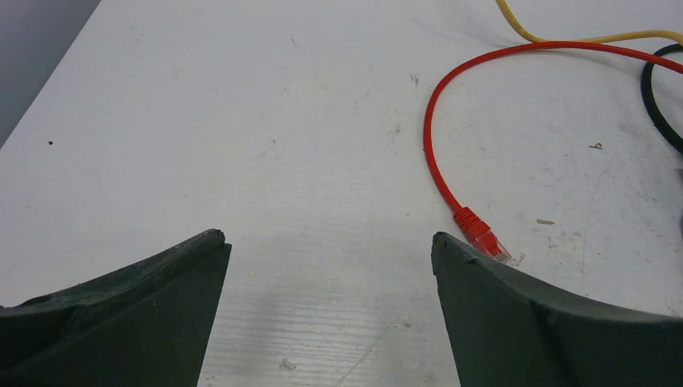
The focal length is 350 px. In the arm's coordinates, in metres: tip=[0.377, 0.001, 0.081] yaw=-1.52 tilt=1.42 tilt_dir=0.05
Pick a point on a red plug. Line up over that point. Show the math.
Red plug: at (475, 229)
Where the gripper would land: (325, 287)
Error right in the picture: about 0.096 m
Error up in the picture: about 0.036 m
Picture right, in the arm's axes = (cos(yaw), sin(yaw)) = (cos(-1.52), sin(-1.52)) = (0.051, -0.999)
Picture up, in the arm's axes = (-sin(yaw), cos(yaw)) = (0.999, 0.051)
Move = error right * picture right + error up * picture up = 0.096 * (0.051, -0.999) + 0.036 * (0.999, 0.051) = (0.041, -0.094) m
New position = tip + move = (0.377, 0.001) + (0.041, -0.094) = (0.418, -0.093) m
Length of the move = sqrt(0.041^2 + (-0.094)^2) = 0.103 m
Lined up to begin with (within 0.02 m)? 0.103 >= 0.02, so no
